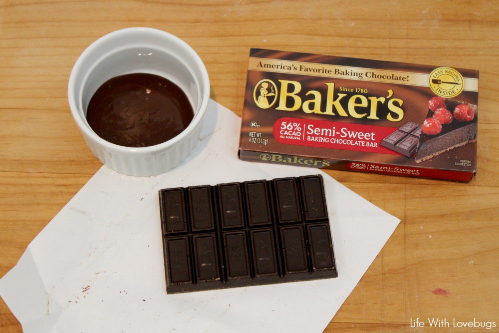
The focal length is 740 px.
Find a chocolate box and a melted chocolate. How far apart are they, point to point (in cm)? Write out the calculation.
Chocolate box: pixel (361, 114), depth: about 51.7 cm
Melted chocolate: pixel (138, 110), depth: about 49.5 cm
Difference across the image: about 15.1 cm
Depth difference = 51.7 - 49.5 = 2.2 cm
Total distance = sqrt(difference across the image^2 + depth difference^2) = sqrt(15.1^2 + 2.2^2) = 15.3 cm
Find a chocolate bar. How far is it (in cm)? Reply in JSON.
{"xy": [246, 233], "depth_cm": 49.9}
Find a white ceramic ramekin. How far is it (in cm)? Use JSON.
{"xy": [139, 60], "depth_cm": 49.9}
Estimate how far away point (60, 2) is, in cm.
54.6
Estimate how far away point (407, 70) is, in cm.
53.0
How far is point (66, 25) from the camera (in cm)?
54.2
